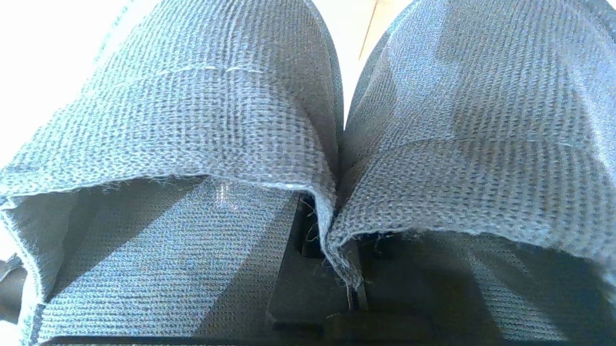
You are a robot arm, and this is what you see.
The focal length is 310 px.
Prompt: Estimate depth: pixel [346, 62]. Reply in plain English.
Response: Pixel [346, 62] appears at a camera distance of 15.0 in.

